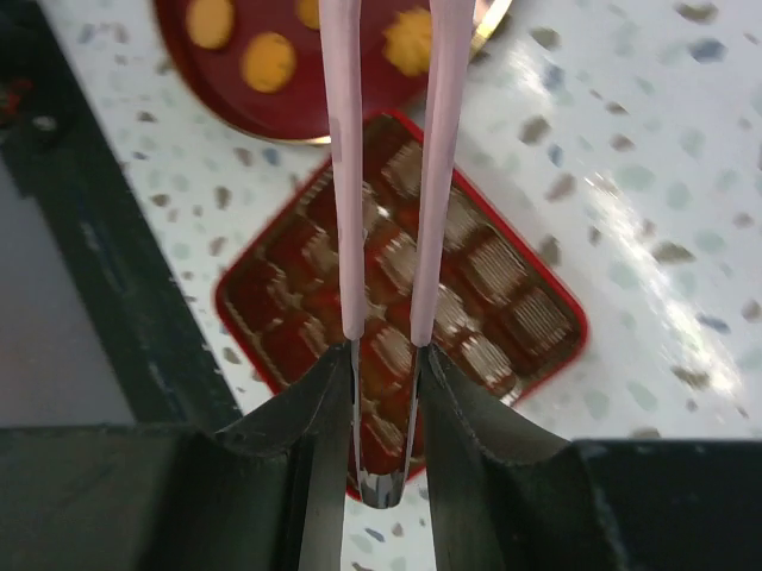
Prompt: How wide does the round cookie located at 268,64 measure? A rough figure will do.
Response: 4 cm

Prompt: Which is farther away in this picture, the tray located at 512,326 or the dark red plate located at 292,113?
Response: the dark red plate

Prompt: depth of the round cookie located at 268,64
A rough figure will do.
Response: 35 cm

